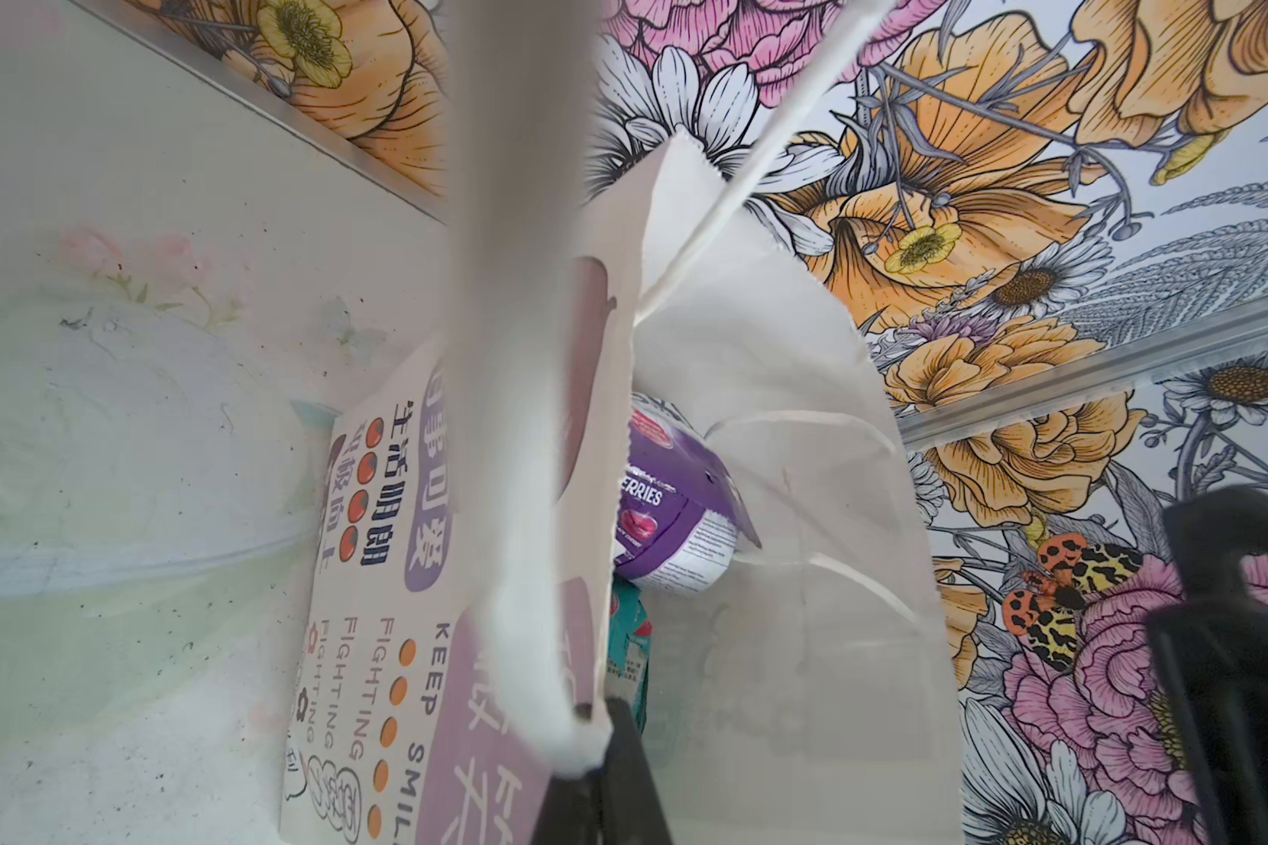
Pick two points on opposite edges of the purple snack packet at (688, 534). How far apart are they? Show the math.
Physical span: about 6.3 cm
Endpoints: (681, 594), (700, 439)
Apparent span = sqrt((700 - 681)^2 + (594 - 439)^2) = 156 px
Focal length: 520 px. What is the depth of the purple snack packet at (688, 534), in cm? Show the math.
Distance from the camera = focal length * physical span / apparent span = 520 * 6.3 / 156 = 21.0 cm
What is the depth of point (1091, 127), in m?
0.393
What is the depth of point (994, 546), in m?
0.693
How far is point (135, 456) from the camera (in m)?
0.257
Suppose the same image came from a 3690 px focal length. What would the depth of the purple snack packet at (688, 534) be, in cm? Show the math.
Distance from the camera = focal length * physical span / apparent span = 3690 * 6.3 / 156 = 149.0 cm
